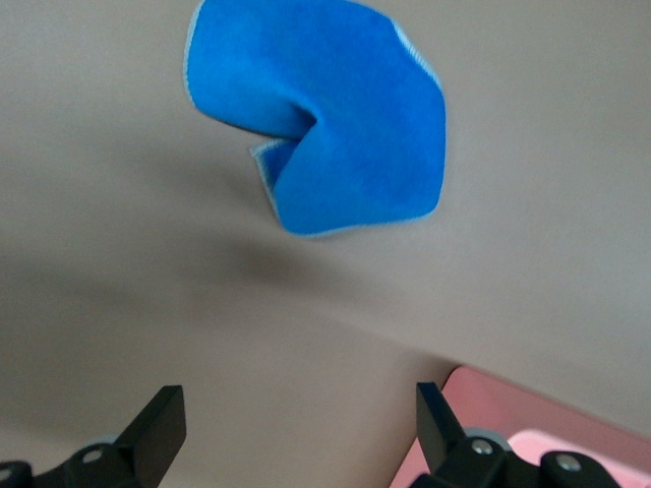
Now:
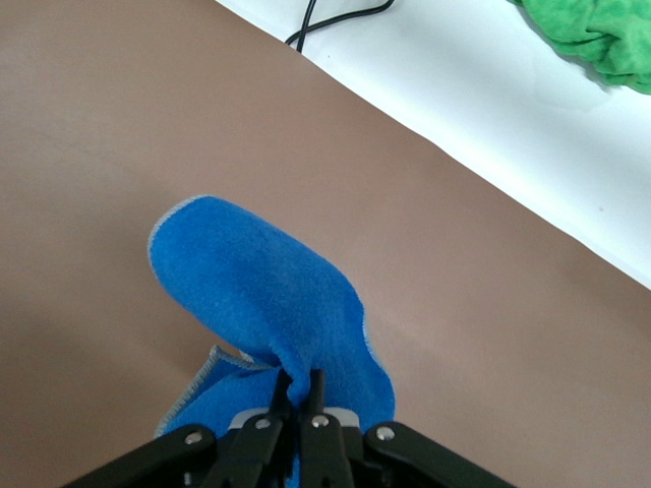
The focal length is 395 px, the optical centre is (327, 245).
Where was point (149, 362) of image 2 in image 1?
[94, 228]
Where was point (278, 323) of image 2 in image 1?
moved
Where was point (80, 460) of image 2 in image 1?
[54, 354]
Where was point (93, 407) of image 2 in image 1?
[44, 295]
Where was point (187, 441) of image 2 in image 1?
on the gripper
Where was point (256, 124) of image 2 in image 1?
out of view
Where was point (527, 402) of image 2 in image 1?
[604, 189]
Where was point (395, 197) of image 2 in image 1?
out of view
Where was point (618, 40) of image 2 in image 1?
out of view
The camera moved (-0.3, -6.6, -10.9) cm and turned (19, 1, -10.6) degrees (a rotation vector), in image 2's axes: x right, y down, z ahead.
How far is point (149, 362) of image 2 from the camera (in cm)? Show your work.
Same point in image 1: (94, 228)
Lens distortion: small
Corrected for the turn = (94, 228) rotated by (-19, -1, 10.6) degrees = (74, 316)
Parallax in x = 74 - 149 = -75 px
Pixels from centre = 74 - 327 = -253 px
Depth = (focal length × move right - pixels from centre × move ahead) / parallax = (395 × (-0.3) - (-253) × (-10.9)) / (-75) = (-118.5 - 2757.7) / (-75) = -2876.2 / (-75) = 38.3 cm
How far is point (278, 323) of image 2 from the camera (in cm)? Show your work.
Same point in image 1: it moved, so can't triangulate
Depth by eye ≈ 15.5 cm
